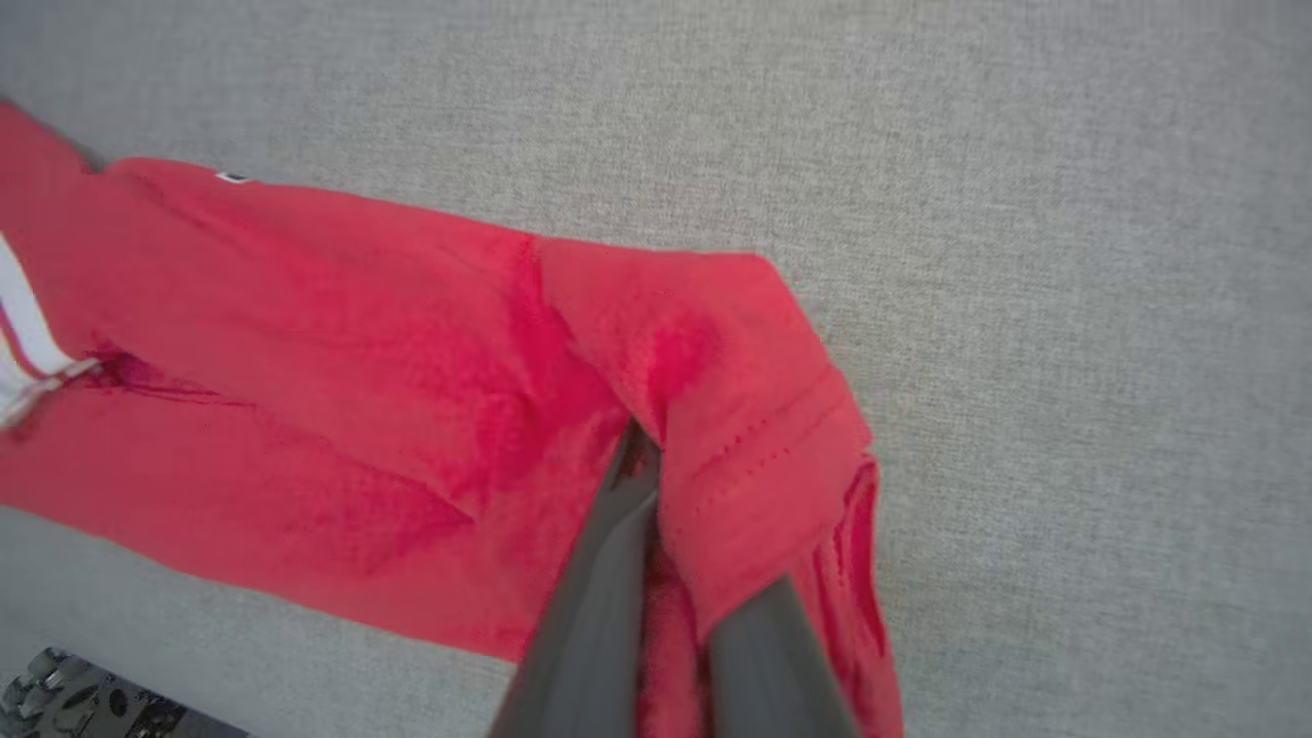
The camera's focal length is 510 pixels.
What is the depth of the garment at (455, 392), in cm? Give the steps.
Real size ≈ 13.4 cm
Endpoints: (407, 635), (489, 225)
Size in the image = √((489 - 407)² + (635 - 225)²) = 418 px
Depth = focal length × real size / size in the image = 510 × 13.4 / 418 = 16.3 cm
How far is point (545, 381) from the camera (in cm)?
14.8
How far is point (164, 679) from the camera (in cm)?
19.3
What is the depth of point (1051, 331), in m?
0.134
